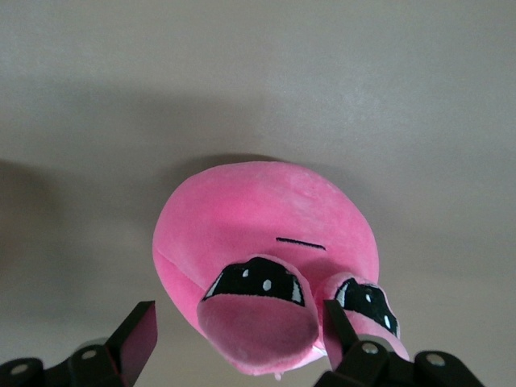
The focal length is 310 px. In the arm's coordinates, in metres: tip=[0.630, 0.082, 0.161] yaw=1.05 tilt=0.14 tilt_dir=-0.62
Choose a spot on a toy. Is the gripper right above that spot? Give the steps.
Toy: pixel (260, 241)
Going straight down, the gripper lands at: (239, 308)
Offset right in the image ≈ 0.012 m
Offset up in the image ≈ 0.023 m
Image right, in the arm's axes = (cos(yaw), sin(yaw)) = (cos(1.05), sin(1.05)) = (0.498, 0.867)
Image up, in the arm's axes = (-sin(yaw), cos(yaw)) = (-0.867, 0.498)
Move = offset right × image right + offset up × image up = 0.012 × (0.498, 0.867) + 0.023 × (-0.867, 0.498) = (-0.014, 0.022) m
Goal = tip + move = (0.630, 0.082) + (-0.014, 0.022) = (0.616, 0.104) m
Distance to move = √((-0.014)² + 0.022²) = 0.026 m
Lined up (within 0.02 m)? 0.026 ≥ 0.02, so no
